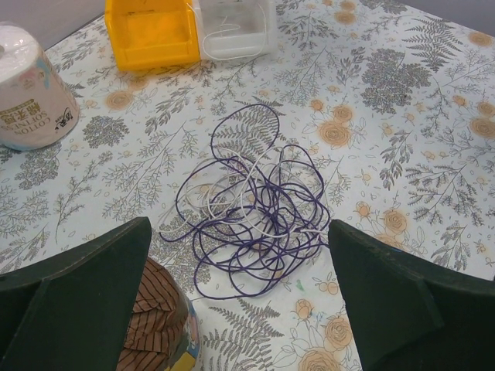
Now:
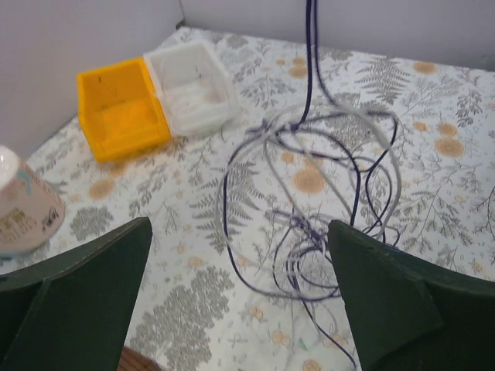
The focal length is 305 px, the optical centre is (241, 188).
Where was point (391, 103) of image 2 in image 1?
[435, 71]
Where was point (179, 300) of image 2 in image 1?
[186, 222]
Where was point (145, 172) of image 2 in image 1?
[166, 91]
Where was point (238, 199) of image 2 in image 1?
[259, 136]
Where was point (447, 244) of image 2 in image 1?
[458, 221]
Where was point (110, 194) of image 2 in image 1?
[128, 107]
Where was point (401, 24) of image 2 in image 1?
out of view
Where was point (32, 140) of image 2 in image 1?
[48, 34]
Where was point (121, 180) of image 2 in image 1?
[141, 94]
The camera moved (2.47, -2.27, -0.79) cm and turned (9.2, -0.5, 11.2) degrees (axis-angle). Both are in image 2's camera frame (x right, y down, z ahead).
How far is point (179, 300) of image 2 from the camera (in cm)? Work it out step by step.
In image 1: (186, 222)
Lens distortion: small
With the camera's turn undone = (186, 222) rotated by (-9.2, 0.5, -11.2) degrees = (200, 283)
Shift in x = 200 - 179 = 21 px
Pixels from centre = 200 - 241 = -41 px
Depth = (focal length * move right - pixels from centre * move ahead) / shift = (305 * 2.47 - (-41) * (-0.79)) / 21 = (753.35 - 32.39) / 21 = 720.96 / 21 = 34.3 cm
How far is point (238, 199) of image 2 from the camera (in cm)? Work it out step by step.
In image 1: (259, 136)
Lens distortion: small
With the camera's turn undone = (259, 136) rotated by (-9.2, 0.5, -11.2) degrees = (256, 182)
Shift in x = 256 - 238 = 18 px
Pixels from centre = 256 - 241 = 15 px
Depth = (focal length * move right - pixels from centre * move ahead) / shift = (305 * 2.47 - 15 * (-0.79)) / 18 = (753.35 - (-11.85)) / 18 = 765.2 / 18 = 42.5 cm
